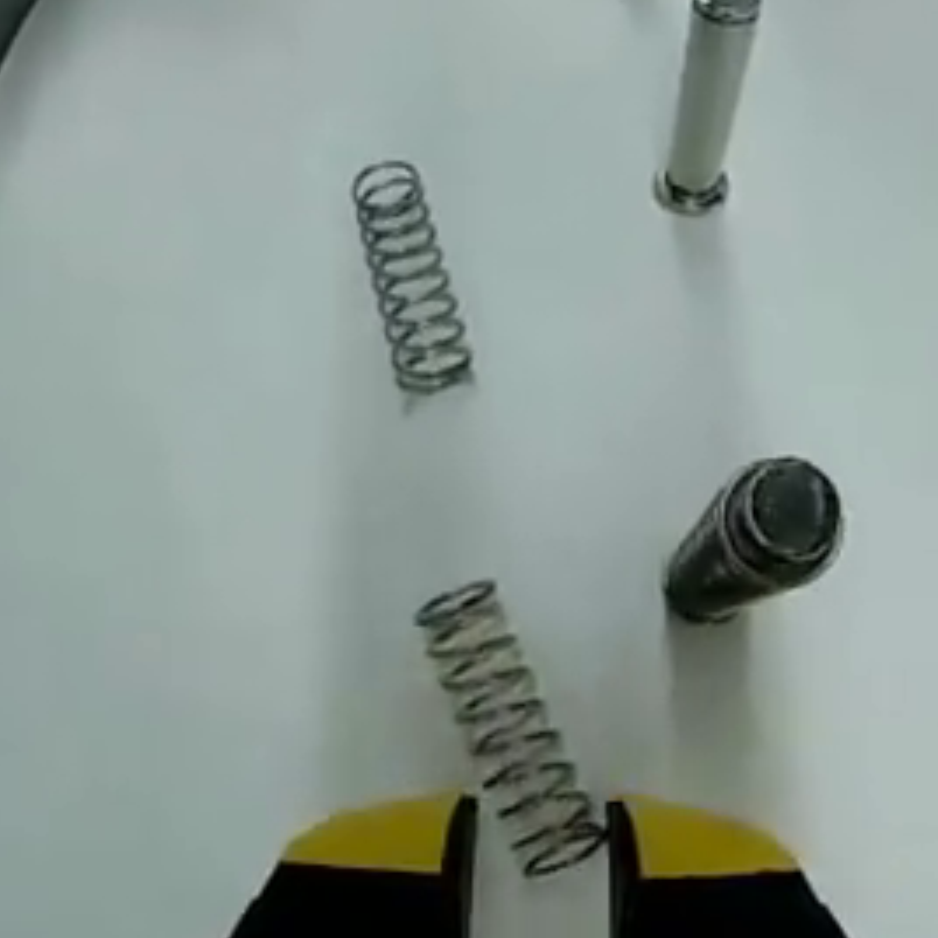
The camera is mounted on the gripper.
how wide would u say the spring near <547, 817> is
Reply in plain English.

The estimated width of the spring near <547, 817> is 1.6 centimeters.

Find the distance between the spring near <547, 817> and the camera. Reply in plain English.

From the viewpoint of this photo, the spring near <547, 817> is 12.1 centimeters away.

